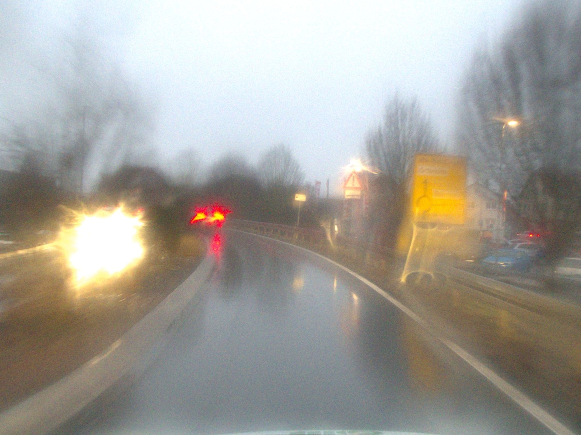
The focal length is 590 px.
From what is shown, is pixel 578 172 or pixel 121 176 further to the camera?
pixel 578 172

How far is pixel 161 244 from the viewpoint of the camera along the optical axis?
15321 mm

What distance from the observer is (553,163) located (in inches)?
532

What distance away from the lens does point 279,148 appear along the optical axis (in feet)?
162

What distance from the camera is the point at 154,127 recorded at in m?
7.55

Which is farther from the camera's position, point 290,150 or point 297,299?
point 290,150

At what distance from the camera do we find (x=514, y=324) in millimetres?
8039

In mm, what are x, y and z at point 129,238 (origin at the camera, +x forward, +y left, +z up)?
(7556, 2063, -252)

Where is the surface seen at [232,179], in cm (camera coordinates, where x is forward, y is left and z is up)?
(5895, 577, 364)

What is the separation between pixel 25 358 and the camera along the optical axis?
5348 mm

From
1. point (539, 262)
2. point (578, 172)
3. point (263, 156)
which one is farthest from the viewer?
point (263, 156)

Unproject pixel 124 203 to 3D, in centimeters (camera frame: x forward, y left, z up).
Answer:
(762, 214, 17)

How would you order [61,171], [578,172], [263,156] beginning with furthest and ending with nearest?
[263,156], [578,172], [61,171]

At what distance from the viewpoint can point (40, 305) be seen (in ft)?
22.6

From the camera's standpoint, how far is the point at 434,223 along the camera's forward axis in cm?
1507

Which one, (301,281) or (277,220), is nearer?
(301,281)

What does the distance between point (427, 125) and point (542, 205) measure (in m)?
12.7

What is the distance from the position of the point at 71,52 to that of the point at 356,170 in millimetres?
15760

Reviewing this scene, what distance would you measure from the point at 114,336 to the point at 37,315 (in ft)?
3.94

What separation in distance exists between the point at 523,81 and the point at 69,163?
9497 mm

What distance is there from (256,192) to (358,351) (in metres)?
28.9

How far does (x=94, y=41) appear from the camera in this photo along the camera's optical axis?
6.96 meters

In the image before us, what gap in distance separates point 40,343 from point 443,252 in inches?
1466
